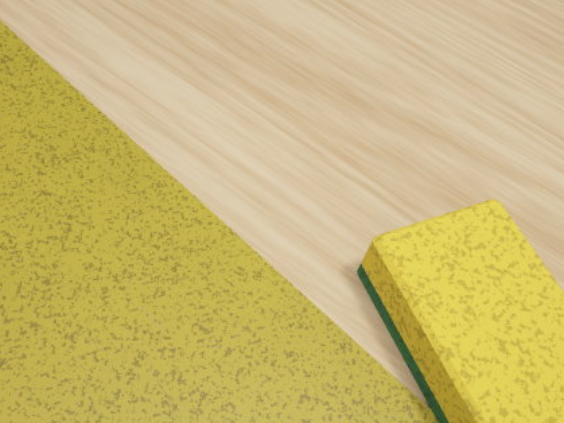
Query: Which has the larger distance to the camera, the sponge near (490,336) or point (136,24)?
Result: point (136,24)
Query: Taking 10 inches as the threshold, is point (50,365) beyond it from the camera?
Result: nope
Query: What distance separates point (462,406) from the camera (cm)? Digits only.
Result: 18.5
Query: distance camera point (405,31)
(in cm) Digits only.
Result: 32.0
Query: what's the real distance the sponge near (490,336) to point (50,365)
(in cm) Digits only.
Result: 14.4
